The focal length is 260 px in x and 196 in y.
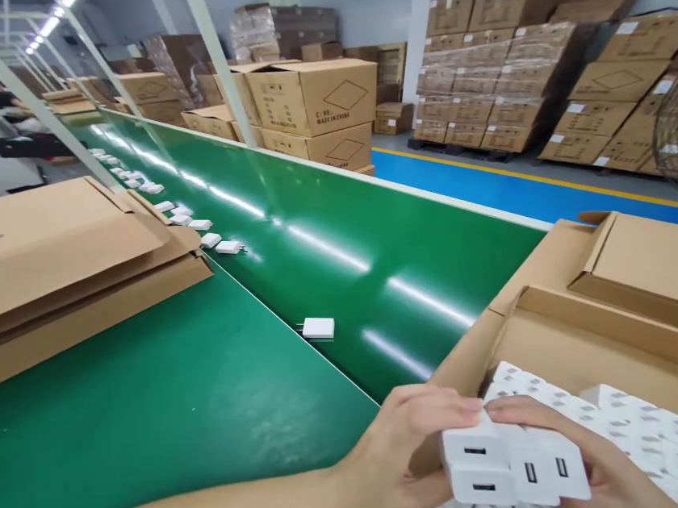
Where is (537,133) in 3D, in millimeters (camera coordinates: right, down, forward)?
(1553, -1250, 1924)

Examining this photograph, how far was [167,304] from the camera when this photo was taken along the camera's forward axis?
441 millimetres

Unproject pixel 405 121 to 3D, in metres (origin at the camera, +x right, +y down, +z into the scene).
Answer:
(0.817, -2.162, 3.010)

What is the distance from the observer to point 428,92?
90.50 inches

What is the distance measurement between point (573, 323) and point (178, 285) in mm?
626

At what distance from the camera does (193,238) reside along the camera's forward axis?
16.85 inches

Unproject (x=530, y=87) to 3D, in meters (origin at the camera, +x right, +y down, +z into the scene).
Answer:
(1.362, -1.571, 1.719)

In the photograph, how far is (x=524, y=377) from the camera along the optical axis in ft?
1.00

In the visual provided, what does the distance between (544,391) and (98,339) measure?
60.0 centimetres

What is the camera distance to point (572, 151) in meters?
1.91

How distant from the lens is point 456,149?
2.43 m

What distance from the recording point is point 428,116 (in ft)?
7.85

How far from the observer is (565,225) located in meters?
0.56

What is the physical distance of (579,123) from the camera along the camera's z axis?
5.821ft
